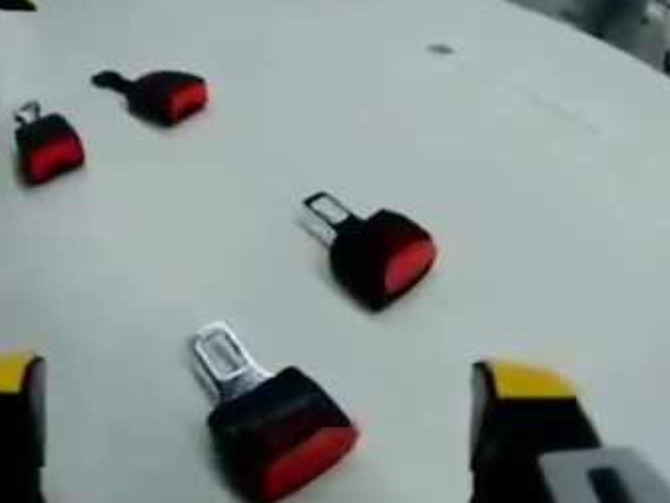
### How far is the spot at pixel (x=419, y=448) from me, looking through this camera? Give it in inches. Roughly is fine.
7

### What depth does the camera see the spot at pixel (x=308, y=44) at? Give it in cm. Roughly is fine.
50

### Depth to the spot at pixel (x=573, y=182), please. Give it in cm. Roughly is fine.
36

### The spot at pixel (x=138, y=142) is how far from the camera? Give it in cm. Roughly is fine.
31

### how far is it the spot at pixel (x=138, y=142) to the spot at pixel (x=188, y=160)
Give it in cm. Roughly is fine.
5

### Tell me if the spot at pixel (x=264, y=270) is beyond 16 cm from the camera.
Yes

